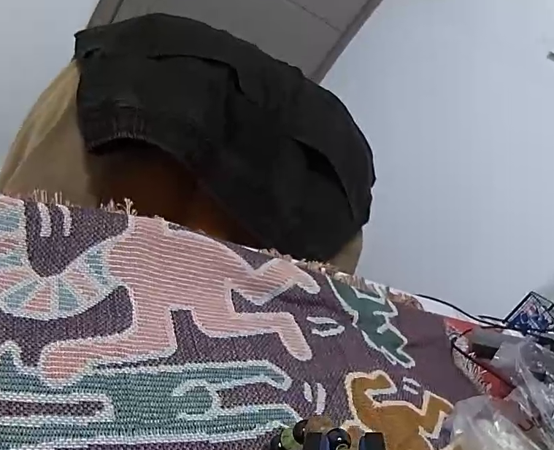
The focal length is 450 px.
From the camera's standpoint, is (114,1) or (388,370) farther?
(114,1)

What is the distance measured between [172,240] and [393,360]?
254mm

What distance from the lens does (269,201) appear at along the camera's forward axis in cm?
58.5

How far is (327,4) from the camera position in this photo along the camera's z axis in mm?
1523

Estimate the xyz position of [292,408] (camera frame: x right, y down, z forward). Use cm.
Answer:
(1.0, 13.4, 31.0)

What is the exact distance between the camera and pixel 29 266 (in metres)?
0.292

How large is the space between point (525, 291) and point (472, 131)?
457 mm

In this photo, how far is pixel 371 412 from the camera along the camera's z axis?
350 mm

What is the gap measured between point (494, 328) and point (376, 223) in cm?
71.8

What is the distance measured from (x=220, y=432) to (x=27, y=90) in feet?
4.802

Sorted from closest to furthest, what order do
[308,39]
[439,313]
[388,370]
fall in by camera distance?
1. [388,370]
2. [439,313]
3. [308,39]

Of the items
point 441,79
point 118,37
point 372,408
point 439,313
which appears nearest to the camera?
point 372,408

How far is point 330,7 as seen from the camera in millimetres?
1538

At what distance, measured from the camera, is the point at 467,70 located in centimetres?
116.2

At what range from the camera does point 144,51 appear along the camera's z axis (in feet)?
1.666

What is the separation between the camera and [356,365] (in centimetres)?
39.8

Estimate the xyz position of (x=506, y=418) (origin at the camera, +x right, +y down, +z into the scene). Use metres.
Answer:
(0.240, 0.195, 0.393)

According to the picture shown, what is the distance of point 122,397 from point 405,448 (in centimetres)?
23.5

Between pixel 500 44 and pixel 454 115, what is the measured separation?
259 mm

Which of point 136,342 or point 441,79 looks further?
point 441,79

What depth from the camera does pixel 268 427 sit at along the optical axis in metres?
0.283

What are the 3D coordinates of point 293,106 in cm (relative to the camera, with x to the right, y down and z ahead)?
(2.0, -16.8, 62.1)
